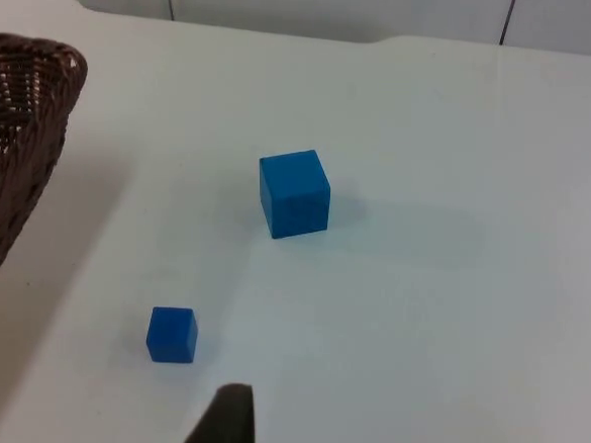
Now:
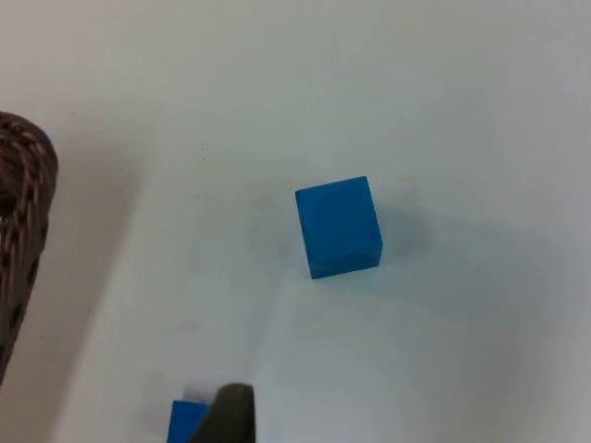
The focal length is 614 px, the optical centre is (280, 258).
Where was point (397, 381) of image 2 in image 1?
[348, 305]
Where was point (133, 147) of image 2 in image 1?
[121, 158]
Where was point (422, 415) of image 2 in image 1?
[371, 328]
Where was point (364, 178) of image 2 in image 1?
[313, 151]
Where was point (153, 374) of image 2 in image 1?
[130, 308]
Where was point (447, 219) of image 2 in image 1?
[379, 201]
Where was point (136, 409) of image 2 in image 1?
[114, 334]
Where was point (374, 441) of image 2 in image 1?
[331, 348]
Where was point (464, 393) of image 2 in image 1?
[405, 312]
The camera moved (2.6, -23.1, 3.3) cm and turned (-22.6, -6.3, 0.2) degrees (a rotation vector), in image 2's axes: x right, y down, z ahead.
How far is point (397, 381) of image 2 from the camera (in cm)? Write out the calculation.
In image 1: (348, 305)
Lens distortion: small
With the camera's turn undone = (348, 305) rotated by (22.6, 6.3, -0.2) degrees = (423, 54)
Parallax in y = 54 − 381 = -327 px
Pixels from centre = 54 − 258 = -204 px
Depth = (focal length × move down − pixels from centre × move ahead) / parallax = (614 × (-23.1) − (-204) × 3.3) / (-327) = (-14183.4 − (-673.2)) / (-327) = -13510.2 / (-327) = 41.3 cm
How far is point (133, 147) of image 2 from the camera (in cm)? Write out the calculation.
In image 1: (121, 158)
Lens distortion: small
With the camera's turn undone = (121, 158) rotated by (22.6, 6.3, -0.2) degrees = (172, -117)
Parallax in y = -117 − 147 = -264 px
Pixels from centre = -117 − 258 = -375 px
Depth = (focal length × move down − pixels from centre × move ahead) / parallax = (614 × (-23.1) − (-375) × 3.3) / (-264) = (-14183.4 − (-1237.5)) / (-264) = -12945.9 / (-264) = 49.0 cm
